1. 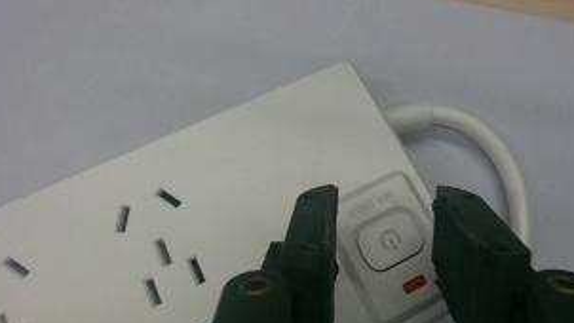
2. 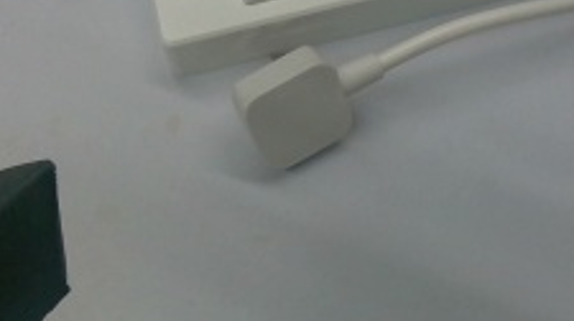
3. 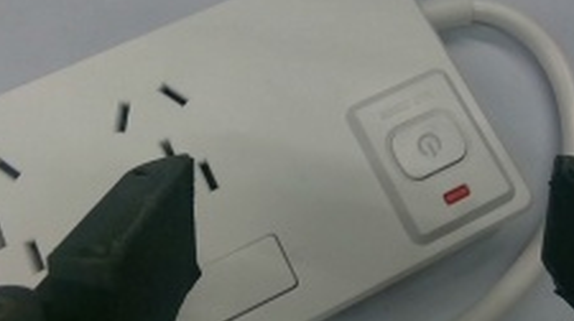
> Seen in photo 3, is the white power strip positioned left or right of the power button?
Left
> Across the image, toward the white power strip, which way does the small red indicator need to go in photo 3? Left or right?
Left
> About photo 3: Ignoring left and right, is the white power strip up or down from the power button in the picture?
Up
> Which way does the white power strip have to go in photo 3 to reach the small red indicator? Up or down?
Down
